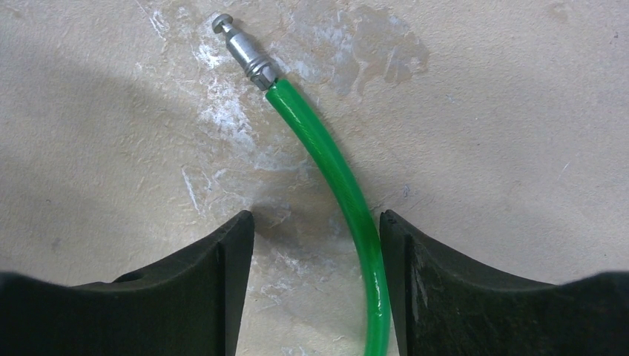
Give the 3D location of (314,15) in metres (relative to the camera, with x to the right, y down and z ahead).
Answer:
(-0.002, -0.070, 0.133)

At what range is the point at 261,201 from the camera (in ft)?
0.499

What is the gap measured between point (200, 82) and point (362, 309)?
0.440 feet

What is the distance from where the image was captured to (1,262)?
15.9 cm

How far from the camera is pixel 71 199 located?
0.497 feet

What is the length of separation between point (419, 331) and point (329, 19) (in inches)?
4.76

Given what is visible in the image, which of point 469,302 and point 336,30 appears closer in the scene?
point 469,302

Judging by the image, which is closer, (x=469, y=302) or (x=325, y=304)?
(x=469, y=302)

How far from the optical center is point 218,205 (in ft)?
0.500

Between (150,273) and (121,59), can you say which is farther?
(121,59)

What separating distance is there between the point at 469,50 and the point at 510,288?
111mm

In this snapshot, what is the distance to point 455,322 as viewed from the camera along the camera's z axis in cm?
6.7

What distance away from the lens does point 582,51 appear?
0.450ft

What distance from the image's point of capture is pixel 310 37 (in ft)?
0.444

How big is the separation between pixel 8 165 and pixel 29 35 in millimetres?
59

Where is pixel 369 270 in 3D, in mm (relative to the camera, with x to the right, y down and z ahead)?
(24, 42, 156)

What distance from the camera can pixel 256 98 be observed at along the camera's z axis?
0.141 meters

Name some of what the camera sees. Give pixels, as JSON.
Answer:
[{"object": "cable", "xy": [334, 170]}]
